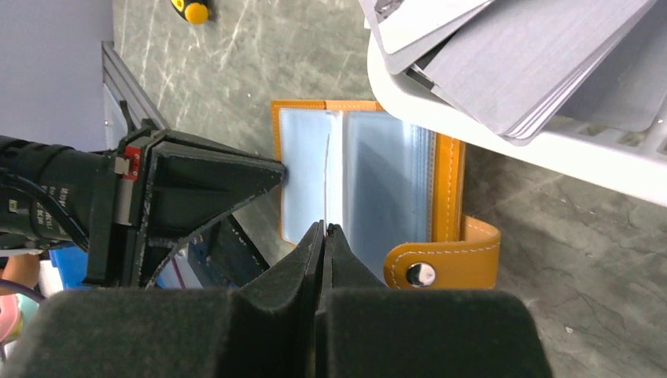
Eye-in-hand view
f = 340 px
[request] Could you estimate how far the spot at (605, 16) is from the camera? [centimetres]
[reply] 8.2 centimetres
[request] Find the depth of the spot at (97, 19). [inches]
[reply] 19.5 inches
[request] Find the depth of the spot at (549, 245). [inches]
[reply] 5.3 inches
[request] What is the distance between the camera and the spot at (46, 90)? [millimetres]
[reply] 514 millimetres
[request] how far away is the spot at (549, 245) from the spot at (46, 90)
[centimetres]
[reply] 67.3 centimetres
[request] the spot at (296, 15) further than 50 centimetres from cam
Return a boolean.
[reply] false
